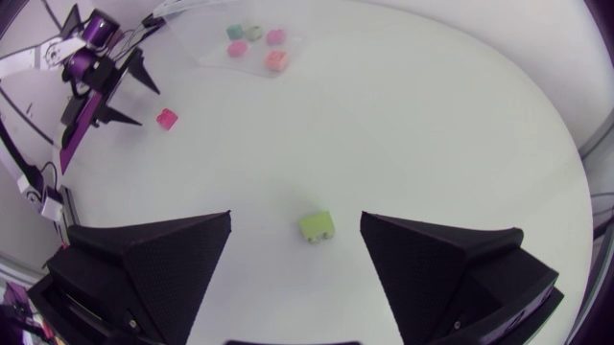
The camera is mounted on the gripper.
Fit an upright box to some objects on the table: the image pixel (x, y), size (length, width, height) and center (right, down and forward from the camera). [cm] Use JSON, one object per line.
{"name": "light green toy block", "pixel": [314, 227], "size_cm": [3.1, 2.4, 3.3], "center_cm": [1.2, 5.9, 21.9]}

